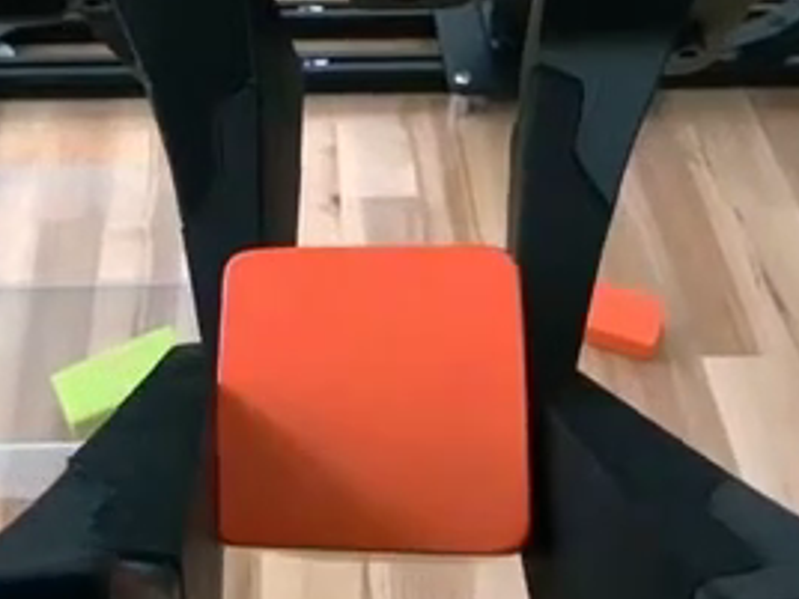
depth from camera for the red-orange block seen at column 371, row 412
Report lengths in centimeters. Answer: 9.4
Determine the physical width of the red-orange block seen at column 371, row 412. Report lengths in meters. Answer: 0.029
